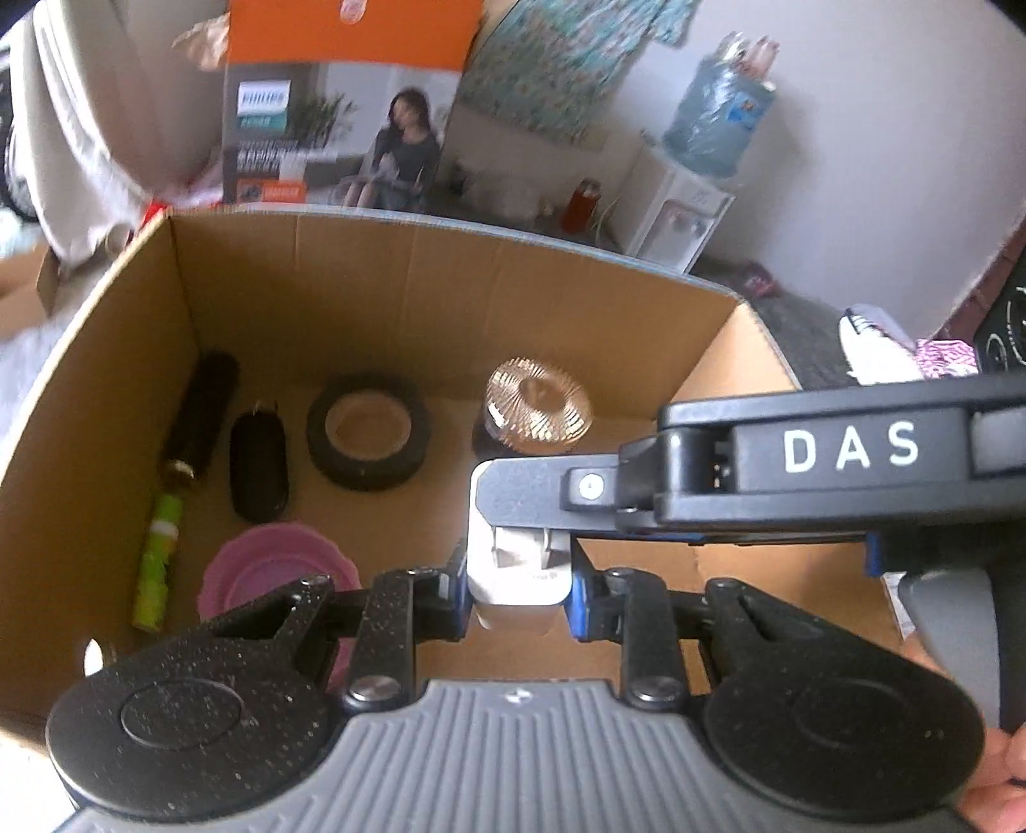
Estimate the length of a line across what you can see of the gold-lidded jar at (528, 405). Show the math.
Physical size ≈ 5.8 cm
Edge pixels: (483, 408), (590, 403)
Apparent size = √((590 - 483)² + (408 - 403)²) = 107 px
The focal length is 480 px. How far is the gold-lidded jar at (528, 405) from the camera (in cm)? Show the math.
Depth = focal length · physical size / apparent size = 480 · 5.8 / 107 = 26.0 cm
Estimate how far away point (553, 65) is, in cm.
113.1
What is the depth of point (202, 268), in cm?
19.1
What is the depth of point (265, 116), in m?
0.64
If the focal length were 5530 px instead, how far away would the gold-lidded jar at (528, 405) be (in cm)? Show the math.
Depth = focal length · physical size / apparent size = 5530 · 5.8 / 107 = 299.8 cm
